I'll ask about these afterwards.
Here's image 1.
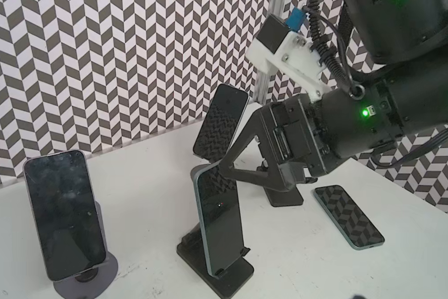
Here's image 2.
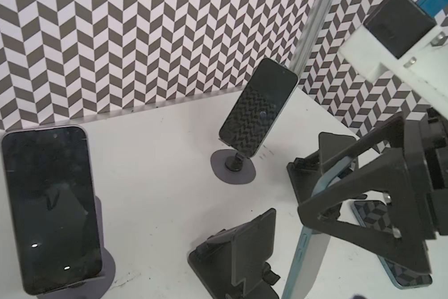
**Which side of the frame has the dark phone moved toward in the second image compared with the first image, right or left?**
left

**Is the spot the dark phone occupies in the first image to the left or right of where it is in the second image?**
right

